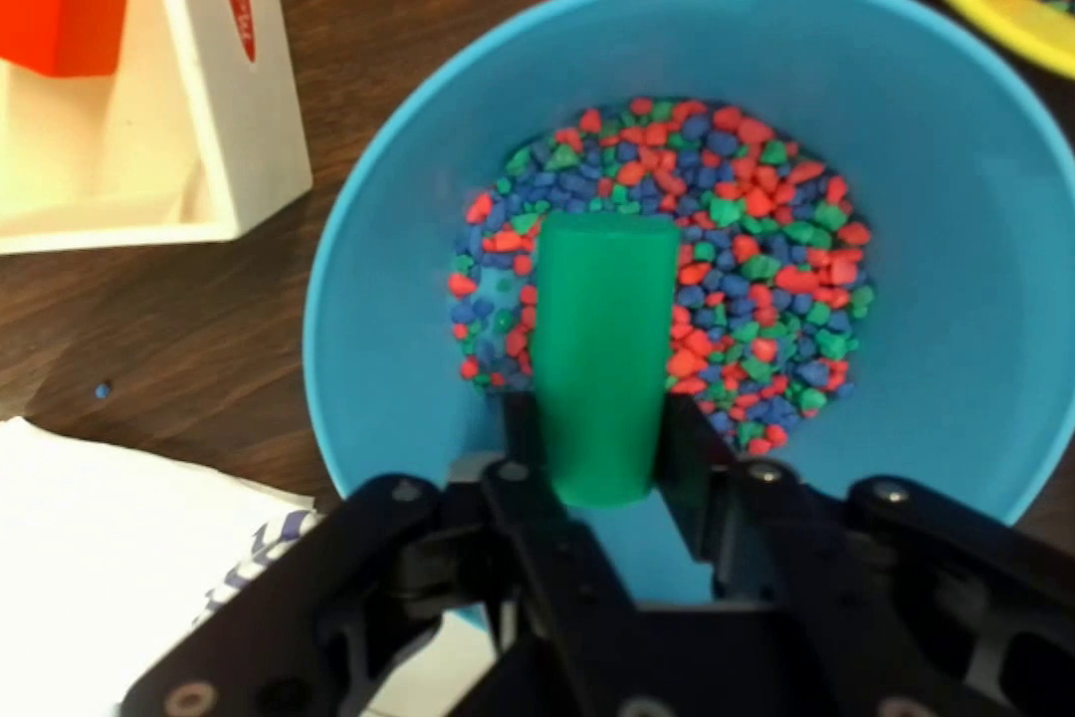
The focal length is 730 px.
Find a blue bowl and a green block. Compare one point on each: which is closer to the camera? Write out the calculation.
Blue bowl: pixel (377, 329), depth ≈ 19.5 cm
Green block: pixel (604, 349), depth ≈ 14.9 cm
Depths: 14.9 < 19.5
Closer to the camera: green block
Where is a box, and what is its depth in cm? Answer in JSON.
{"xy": [246, 129], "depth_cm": 17.4}
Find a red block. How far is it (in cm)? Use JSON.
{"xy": [53, 31], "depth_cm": 18.2}
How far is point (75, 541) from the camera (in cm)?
27.8
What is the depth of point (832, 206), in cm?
19.9
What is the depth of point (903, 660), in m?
0.076
